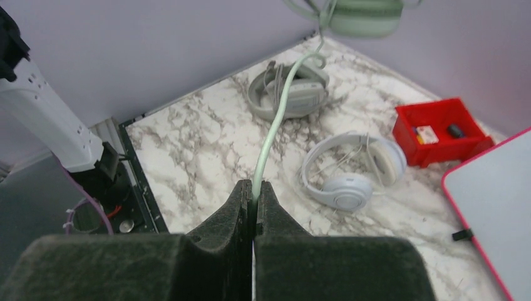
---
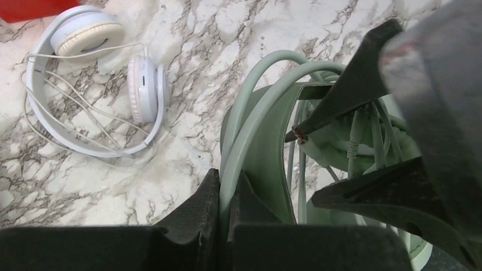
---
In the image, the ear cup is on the left.
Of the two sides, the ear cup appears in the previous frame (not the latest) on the right.
